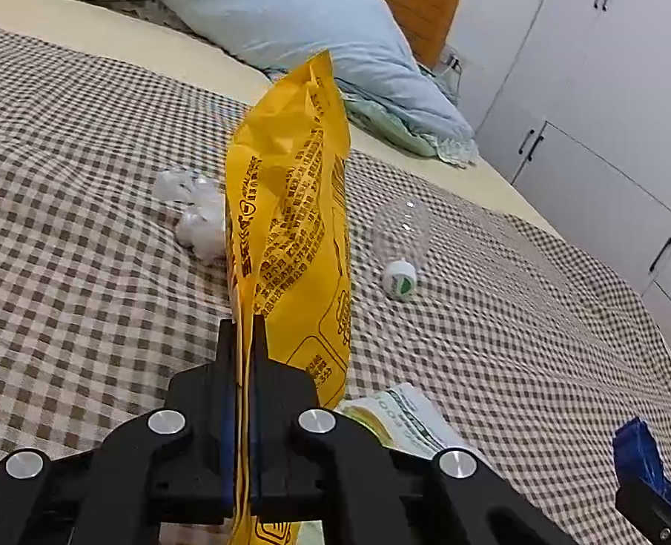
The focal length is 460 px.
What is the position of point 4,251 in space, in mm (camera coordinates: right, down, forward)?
(-186, -7, 211)

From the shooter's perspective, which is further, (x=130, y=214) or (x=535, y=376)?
(x=535, y=376)

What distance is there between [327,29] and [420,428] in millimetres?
900

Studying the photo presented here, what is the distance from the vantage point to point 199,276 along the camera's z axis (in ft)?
0.963

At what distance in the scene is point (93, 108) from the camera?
424 mm

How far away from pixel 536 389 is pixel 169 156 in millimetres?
421

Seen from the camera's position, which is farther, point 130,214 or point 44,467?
point 130,214

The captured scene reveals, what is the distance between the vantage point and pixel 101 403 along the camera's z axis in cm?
18.0

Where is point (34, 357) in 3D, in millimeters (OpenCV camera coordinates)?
(-136, 44, 176)

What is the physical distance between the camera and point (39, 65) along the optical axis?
44.3 cm

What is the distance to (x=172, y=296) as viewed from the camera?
26.1 centimetres

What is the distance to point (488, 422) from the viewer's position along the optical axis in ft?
1.095

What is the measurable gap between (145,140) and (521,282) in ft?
1.747

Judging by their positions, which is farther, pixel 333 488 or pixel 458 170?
pixel 458 170

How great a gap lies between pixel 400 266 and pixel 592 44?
5.707 feet

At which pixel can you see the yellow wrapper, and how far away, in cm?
(295, 225), 12.7 cm

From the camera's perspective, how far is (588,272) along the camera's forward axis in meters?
0.778

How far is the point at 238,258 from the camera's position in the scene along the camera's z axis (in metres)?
0.119
